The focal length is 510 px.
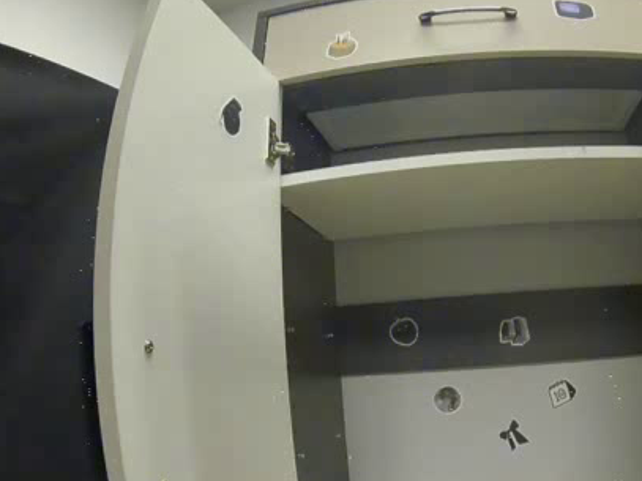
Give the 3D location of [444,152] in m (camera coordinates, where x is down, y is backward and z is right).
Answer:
(-0.155, -0.739, 0.174)

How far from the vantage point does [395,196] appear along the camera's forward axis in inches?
22.31

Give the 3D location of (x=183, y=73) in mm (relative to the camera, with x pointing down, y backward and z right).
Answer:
(-152, -370, -109)

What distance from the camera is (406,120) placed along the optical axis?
0.677 meters

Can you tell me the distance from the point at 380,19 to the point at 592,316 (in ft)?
1.708

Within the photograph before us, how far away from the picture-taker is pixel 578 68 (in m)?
0.511

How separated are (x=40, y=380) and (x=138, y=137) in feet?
2.503

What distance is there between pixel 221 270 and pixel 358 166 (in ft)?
0.639

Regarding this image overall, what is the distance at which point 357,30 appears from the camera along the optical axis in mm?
560

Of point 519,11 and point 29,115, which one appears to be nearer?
point 519,11

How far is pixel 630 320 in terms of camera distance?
607 millimetres

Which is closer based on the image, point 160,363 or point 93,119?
point 160,363

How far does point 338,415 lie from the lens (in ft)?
2.133

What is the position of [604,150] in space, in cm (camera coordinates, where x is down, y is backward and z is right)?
(-11.8, -44.8, 27.0)

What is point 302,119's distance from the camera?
0.636 meters

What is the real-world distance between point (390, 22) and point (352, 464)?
2.178 ft

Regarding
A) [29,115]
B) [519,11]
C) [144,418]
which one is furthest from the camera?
[29,115]

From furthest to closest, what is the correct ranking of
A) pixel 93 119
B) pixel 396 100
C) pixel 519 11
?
pixel 93 119
pixel 396 100
pixel 519 11

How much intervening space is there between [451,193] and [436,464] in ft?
1.364

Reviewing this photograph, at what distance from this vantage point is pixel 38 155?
0.918 meters

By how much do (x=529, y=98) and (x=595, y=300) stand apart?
0.326 meters

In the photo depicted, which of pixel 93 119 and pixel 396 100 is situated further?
pixel 93 119

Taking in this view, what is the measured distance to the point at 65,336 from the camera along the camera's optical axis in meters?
0.924
